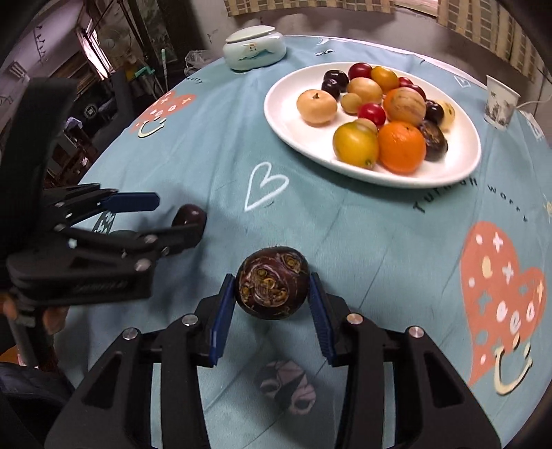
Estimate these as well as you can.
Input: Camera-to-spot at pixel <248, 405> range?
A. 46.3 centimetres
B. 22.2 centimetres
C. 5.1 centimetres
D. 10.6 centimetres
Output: D. 10.6 centimetres
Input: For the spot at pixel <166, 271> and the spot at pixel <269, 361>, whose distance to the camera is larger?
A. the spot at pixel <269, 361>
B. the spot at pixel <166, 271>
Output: B. the spot at pixel <166, 271>
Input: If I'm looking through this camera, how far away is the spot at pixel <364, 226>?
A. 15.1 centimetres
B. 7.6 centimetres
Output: A. 15.1 centimetres
